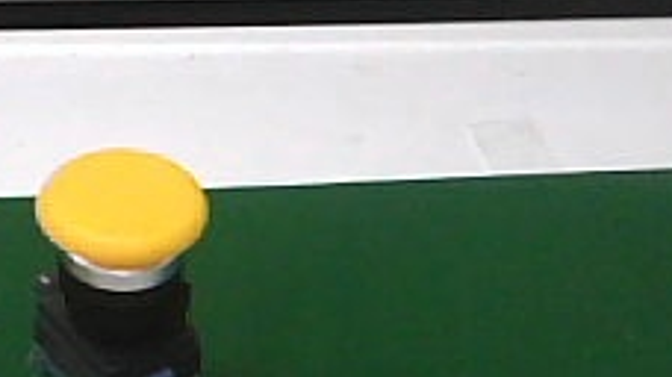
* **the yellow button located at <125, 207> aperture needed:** 4 cm.
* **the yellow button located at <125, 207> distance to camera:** 32 cm.
